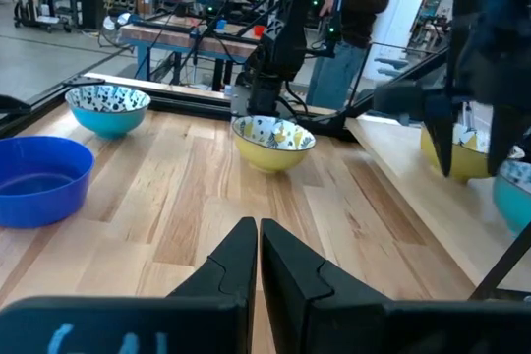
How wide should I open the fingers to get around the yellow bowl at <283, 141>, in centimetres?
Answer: 11.0 centimetres
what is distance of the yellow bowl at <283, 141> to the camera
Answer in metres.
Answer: 0.492 metres
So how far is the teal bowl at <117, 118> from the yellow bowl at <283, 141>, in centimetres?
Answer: 24.5 centimetres
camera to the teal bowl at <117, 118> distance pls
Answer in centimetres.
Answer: 44.4 centimetres
